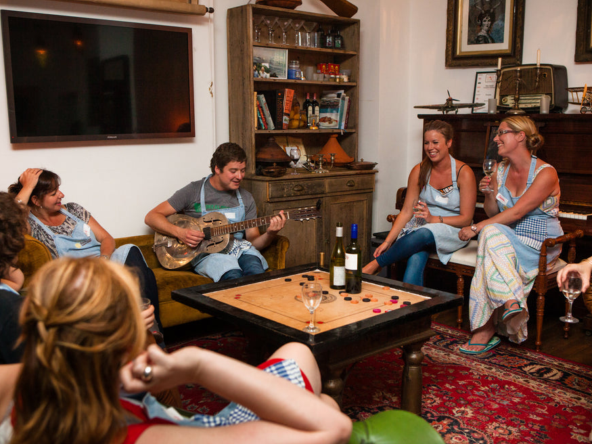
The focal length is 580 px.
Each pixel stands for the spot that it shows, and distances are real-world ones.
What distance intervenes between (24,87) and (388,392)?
2569mm

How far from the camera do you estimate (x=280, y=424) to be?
104 centimetres

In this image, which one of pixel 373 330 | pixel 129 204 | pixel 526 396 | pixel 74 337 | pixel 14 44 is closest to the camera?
pixel 74 337

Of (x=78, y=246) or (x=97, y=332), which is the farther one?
(x=78, y=246)

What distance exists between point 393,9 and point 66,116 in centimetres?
291

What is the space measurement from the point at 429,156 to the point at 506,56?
135 cm

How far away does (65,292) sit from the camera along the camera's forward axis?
3.00 ft

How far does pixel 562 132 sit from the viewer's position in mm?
3881

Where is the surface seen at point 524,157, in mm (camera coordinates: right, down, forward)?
(1312, -372, 3375)

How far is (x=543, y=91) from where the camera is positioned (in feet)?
13.0

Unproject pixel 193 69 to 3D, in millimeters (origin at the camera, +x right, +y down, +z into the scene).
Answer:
(-706, -1046, 3947)

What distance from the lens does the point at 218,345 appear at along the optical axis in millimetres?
3223

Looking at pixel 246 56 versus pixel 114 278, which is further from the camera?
pixel 246 56

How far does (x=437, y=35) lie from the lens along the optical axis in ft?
16.1

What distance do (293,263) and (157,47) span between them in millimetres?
1744

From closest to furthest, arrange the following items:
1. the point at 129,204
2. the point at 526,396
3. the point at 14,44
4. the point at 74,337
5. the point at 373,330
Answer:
the point at 74,337 → the point at 373,330 → the point at 526,396 → the point at 14,44 → the point at 129,204

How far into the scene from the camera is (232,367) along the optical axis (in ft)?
3.33

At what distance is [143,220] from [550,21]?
10.6 ft

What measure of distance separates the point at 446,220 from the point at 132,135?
207 centimetres

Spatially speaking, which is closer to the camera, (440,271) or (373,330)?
(373,330)

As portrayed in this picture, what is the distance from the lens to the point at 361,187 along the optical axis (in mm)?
4540

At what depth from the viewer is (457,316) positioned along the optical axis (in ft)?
12.6

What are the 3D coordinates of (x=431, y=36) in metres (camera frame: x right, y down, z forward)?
(1.15, -1.58, 4.96)
